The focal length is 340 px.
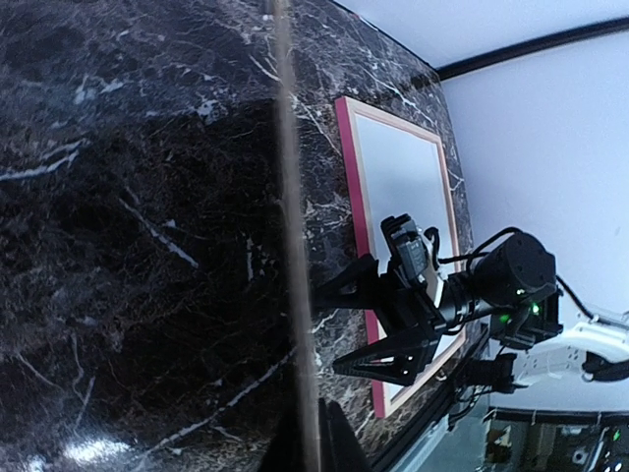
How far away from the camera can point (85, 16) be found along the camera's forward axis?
0.199m

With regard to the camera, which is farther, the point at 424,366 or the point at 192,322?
the point at 424,366

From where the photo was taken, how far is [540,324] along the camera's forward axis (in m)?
0.305

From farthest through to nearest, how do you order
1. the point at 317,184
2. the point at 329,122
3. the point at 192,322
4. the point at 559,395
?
the point at 559,395
the point at 329,122
the point at 317,184
the point at 192,322

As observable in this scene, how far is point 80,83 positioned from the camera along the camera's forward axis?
0.200 m

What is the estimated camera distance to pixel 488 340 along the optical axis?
0.840m

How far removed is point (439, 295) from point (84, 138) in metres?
0.328

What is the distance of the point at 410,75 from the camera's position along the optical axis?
632 mm

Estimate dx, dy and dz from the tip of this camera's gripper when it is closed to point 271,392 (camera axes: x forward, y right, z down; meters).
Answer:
(0.210, -0.036, 0.096)

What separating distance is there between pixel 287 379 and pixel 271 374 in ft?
0.073

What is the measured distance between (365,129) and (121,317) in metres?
0.387

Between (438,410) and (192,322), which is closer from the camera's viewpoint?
(192,322)

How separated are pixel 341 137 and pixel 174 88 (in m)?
0.228

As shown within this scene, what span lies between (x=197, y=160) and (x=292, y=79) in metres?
0.173

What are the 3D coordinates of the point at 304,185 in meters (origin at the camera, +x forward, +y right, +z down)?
(0.365, -0.002, -0.056)

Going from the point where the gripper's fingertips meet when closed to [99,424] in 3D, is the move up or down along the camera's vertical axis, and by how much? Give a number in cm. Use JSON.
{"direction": "down", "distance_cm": 8.2}

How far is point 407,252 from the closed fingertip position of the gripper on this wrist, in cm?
19.2

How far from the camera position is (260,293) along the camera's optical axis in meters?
0.309

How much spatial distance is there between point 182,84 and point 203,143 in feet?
0.195

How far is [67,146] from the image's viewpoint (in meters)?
0.195

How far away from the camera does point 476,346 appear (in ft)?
2.461

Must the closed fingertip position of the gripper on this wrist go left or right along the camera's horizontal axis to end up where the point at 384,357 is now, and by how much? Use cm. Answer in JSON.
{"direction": "right", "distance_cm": 6.3}

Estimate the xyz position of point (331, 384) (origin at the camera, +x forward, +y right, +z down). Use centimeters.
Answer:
(36.3, 3.0, 17.0)

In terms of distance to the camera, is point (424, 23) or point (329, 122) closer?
point (329, 122)

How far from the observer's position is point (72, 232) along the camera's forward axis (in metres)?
0.195

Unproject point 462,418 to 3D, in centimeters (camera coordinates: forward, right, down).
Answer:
(66.0, 37.0, 42.8)

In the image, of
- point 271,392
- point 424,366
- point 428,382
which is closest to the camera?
point 424,366
